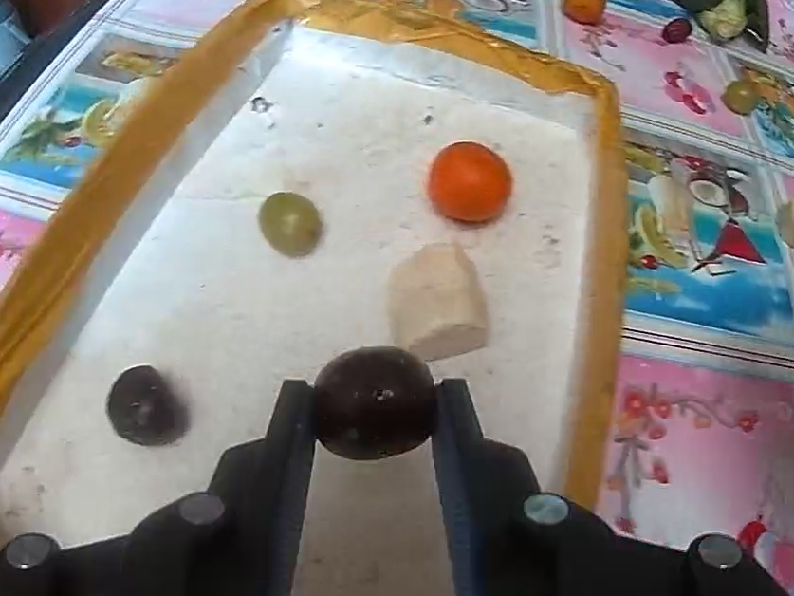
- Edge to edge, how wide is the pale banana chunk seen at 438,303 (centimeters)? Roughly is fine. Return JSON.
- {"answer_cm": 4}
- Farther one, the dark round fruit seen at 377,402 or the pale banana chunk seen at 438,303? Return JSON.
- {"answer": "pale banana chunk"}
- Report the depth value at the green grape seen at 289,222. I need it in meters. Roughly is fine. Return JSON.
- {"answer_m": 0.22}
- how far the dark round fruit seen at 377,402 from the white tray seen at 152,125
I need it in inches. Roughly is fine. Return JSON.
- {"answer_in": 6}
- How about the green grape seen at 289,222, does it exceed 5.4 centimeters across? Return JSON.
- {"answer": false}
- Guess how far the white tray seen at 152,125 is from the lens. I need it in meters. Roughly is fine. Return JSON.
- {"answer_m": 0.22}
